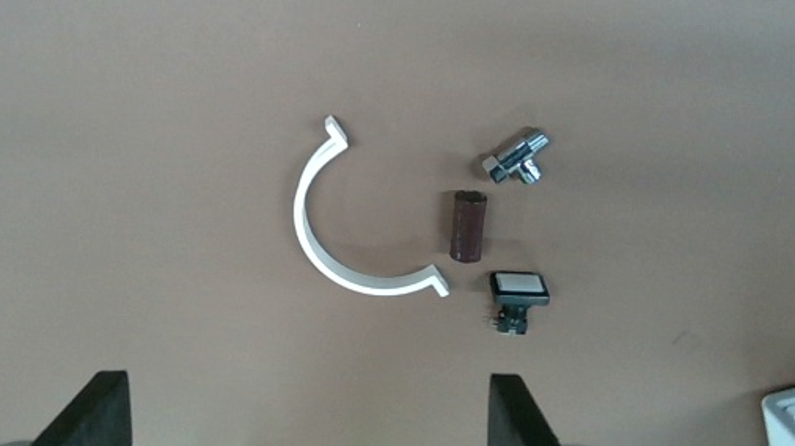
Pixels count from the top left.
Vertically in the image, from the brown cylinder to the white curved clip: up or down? down
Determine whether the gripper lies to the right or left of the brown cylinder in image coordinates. left
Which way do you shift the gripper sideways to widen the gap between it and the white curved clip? left
